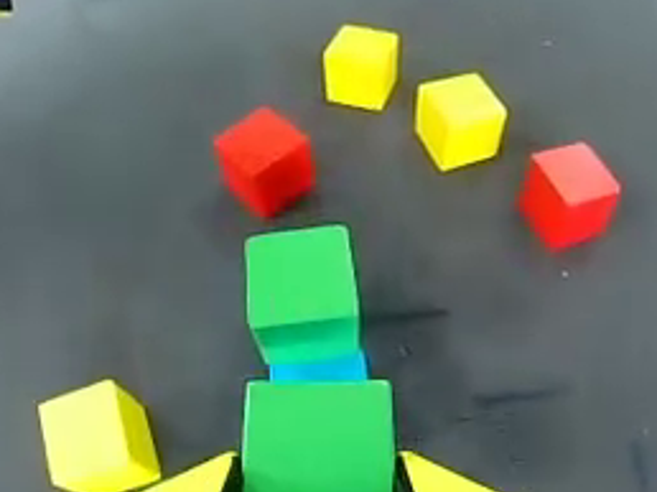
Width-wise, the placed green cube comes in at 30 millimeters.
